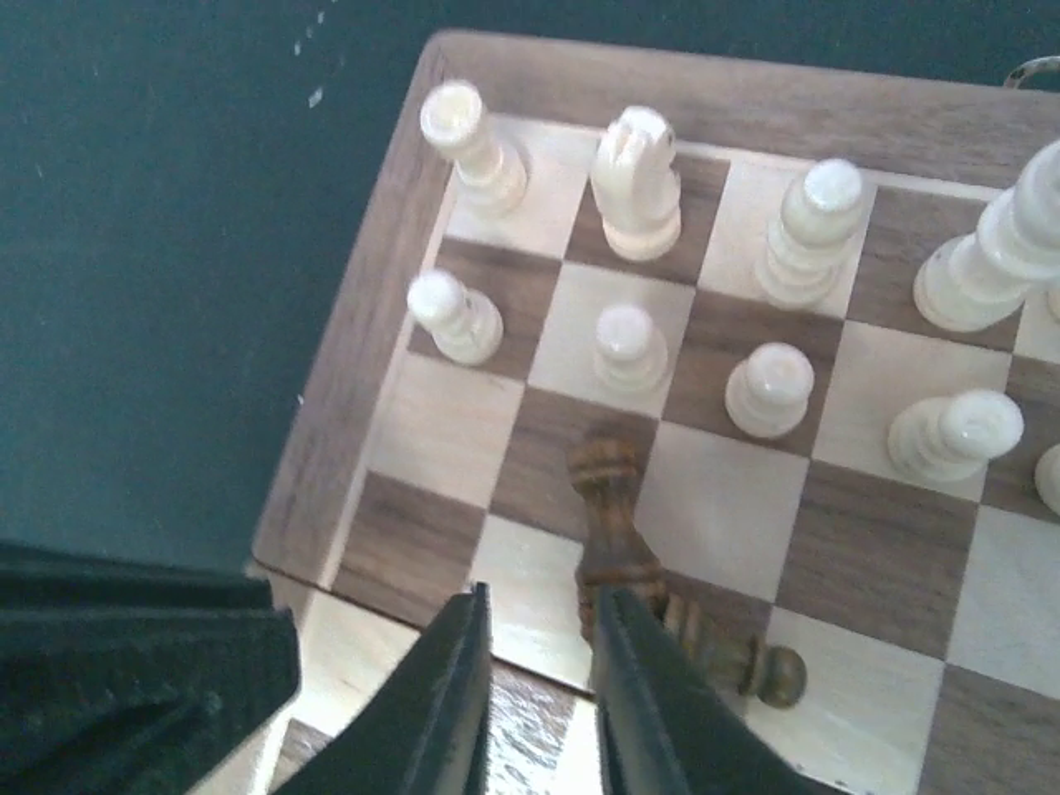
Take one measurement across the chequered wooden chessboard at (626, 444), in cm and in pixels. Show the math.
Physical span ~ 13.6 cm
Edges: (376, 407), (1043, 508)
Apparent span = sqrt((1043 - 376)**2 + (508 - 407)**2) = 675 px
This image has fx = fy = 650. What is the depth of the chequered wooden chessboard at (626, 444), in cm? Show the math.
Depth = focal length * physical span / apparent span = 650 * 13.6 / 675 = 13.1 cm
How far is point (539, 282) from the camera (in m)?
0.149
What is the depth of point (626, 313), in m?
0.115
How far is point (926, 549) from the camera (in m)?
0.121
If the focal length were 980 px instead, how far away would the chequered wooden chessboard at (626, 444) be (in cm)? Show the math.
Depth = focal length * physical span / apparent span = 980 * 13.6 / 675 = 19.7 cm
